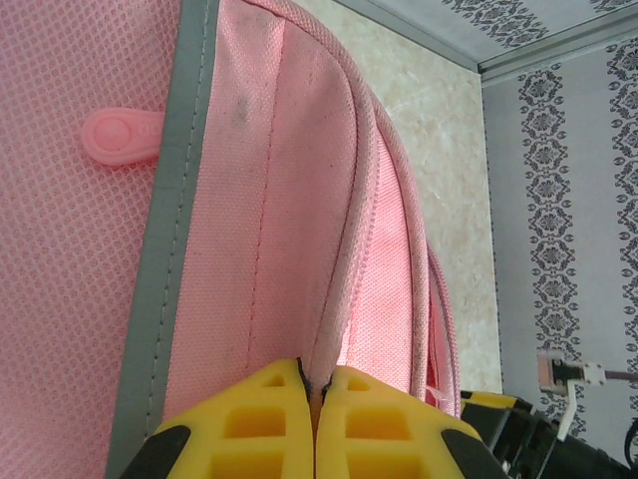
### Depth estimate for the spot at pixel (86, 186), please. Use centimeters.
The z-distance from the camera to the spot at pixel (86, 186) is 9.2 cm.

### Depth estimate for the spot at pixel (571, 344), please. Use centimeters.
The z-distance from the camera to the spot at pixel (571, 344) is 68.0 cm.

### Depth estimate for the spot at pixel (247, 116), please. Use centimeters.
The z-distance from the camera to the spot at pixel (247, 116) is 10.2 cm.

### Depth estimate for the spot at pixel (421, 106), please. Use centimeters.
The z-distance from the camera to the spot at pixel (421, 106) is 55.1 cm.

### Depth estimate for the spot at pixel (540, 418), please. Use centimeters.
The z-distance from the camera to the spot at pixel (540, 418) is 34.0 cm.

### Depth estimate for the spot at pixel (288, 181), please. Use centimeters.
The z-distance from the camera to the spot at pixel (288, 181) is 10.1 cm.

